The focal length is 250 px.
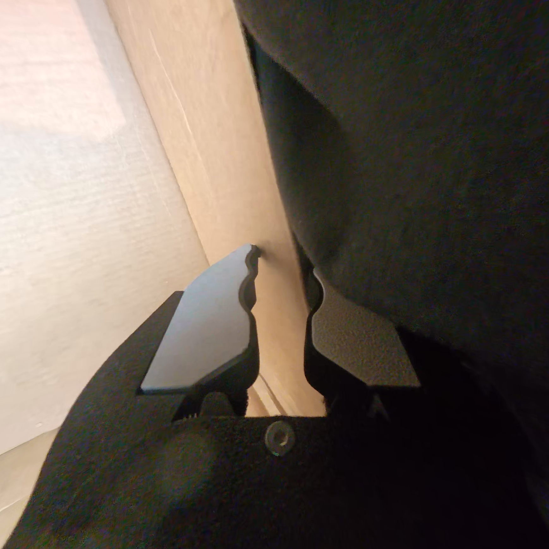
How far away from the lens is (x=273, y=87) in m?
0.067

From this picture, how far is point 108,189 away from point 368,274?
26.7 cm

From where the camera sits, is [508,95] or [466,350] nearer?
[508,95]

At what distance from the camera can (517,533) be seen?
4.1cm

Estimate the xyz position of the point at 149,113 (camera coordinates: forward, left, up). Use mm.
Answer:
(233, 115, 149)

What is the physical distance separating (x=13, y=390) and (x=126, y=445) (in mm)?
294

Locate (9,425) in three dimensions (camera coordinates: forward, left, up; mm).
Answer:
(252, 245, -139)

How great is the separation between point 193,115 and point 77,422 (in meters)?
0.144

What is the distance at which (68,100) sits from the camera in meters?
0.215

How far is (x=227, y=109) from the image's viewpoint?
10.2 centimetres

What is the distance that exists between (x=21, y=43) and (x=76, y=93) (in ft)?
0.130

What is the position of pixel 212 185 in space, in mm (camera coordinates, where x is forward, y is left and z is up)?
(162, 39, 58)

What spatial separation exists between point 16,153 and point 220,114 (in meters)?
0.215

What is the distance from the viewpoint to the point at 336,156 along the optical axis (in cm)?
6.1

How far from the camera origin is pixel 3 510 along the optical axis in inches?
8.87

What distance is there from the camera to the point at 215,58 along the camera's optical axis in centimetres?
9.2

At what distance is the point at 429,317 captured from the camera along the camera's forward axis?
6.0cm

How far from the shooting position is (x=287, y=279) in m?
0.121
